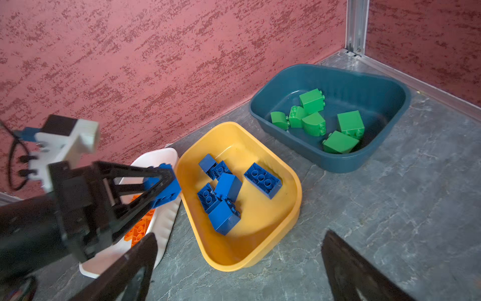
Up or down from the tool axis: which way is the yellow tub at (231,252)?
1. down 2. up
1
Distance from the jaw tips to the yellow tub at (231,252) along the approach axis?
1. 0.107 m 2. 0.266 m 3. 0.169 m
1
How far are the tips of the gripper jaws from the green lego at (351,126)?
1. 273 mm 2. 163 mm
1
